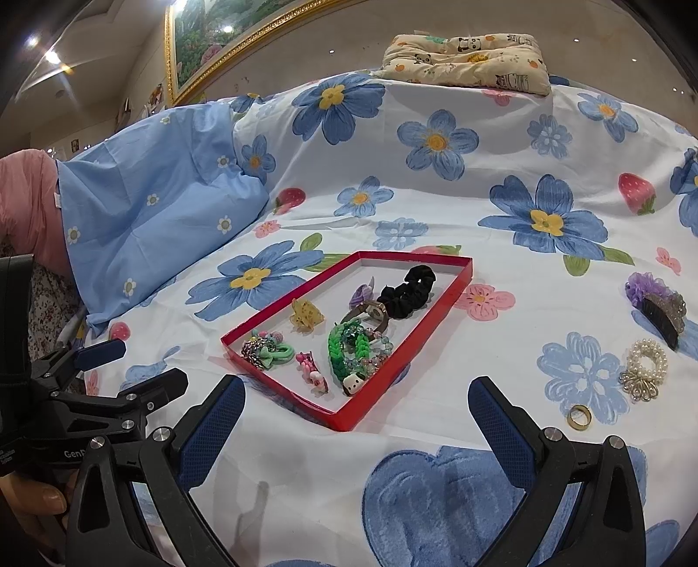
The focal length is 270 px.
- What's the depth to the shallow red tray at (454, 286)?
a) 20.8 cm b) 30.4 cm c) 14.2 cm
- b
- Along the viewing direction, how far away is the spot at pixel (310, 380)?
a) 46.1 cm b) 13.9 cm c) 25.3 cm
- c
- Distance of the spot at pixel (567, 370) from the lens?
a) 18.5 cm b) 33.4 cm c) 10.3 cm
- a
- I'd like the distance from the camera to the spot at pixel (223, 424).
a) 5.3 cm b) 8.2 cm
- b
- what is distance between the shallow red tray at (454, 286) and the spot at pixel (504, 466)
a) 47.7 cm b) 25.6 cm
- b
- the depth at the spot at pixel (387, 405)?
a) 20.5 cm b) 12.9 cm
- a
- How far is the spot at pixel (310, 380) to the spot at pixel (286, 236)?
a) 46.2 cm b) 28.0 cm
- a
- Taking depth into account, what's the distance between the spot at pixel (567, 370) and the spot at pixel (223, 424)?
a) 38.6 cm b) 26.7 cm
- b
